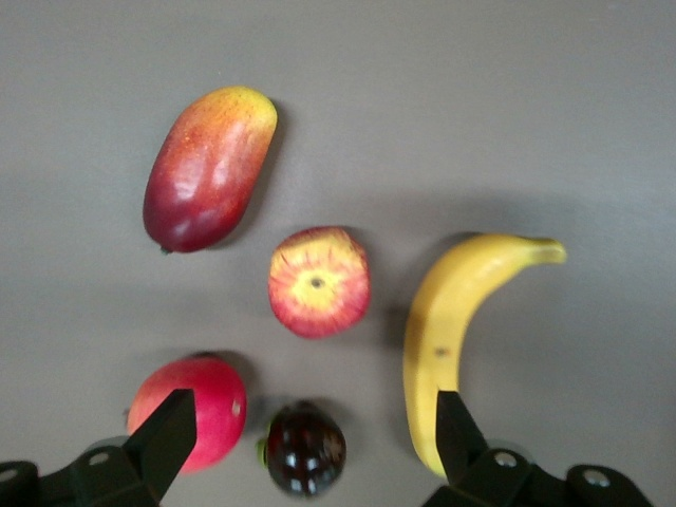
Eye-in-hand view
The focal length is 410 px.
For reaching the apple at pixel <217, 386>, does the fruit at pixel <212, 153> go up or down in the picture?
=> down
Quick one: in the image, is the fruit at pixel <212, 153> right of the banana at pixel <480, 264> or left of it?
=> left
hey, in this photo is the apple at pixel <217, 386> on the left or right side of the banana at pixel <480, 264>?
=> left
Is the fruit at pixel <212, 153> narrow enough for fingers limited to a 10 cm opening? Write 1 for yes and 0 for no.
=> 1
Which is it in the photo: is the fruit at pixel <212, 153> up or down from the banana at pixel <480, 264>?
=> up
